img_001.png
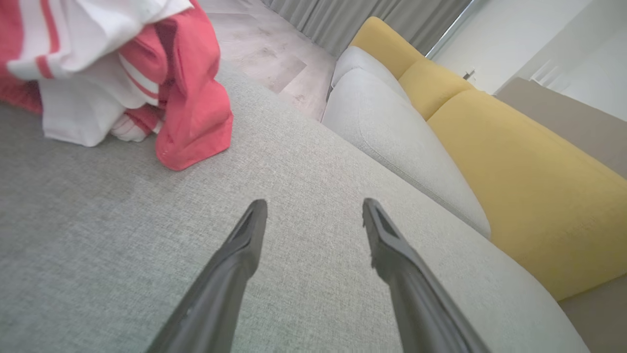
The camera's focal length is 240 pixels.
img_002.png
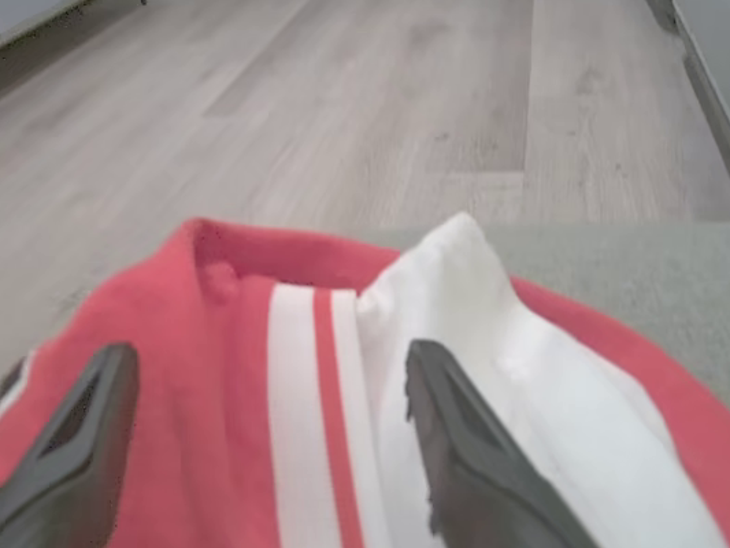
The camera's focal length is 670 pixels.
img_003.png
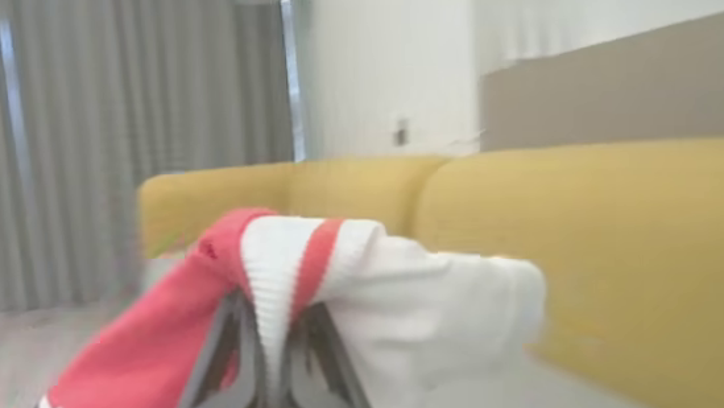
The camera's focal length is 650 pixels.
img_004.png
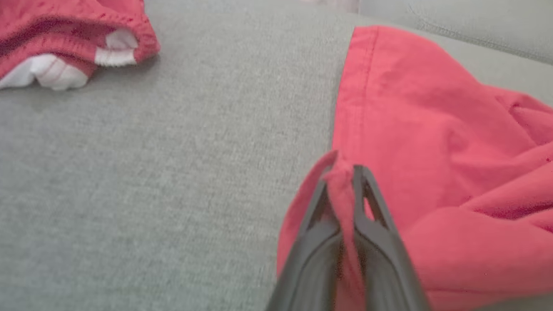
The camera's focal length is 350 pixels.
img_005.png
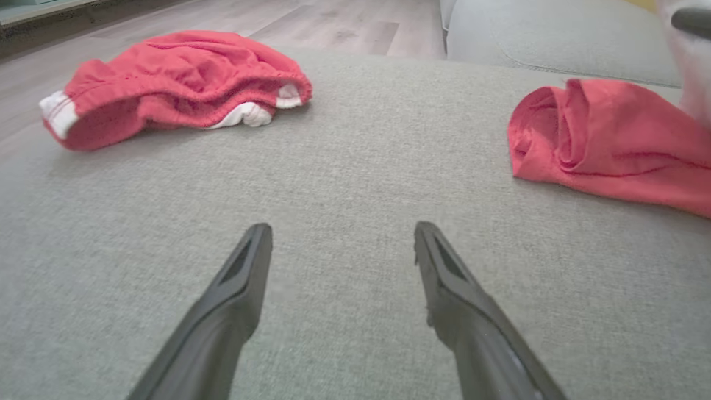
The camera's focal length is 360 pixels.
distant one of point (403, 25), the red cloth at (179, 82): Point (403, 25).
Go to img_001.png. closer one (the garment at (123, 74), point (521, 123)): The garment at (123, 74).
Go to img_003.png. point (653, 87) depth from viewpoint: 132cm.
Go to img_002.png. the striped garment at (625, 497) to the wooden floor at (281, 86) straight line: 163cm.
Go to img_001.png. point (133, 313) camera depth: 11cm.
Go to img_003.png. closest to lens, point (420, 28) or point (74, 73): Point (420, 28).
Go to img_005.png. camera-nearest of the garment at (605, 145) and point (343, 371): Point (343, 371).
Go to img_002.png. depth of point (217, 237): 14cm.
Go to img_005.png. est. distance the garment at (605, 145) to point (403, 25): 226cm.
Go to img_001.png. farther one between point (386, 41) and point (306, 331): Point (386, 41).
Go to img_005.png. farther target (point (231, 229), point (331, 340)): Point (231, 229).
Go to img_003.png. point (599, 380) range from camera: 102cm.
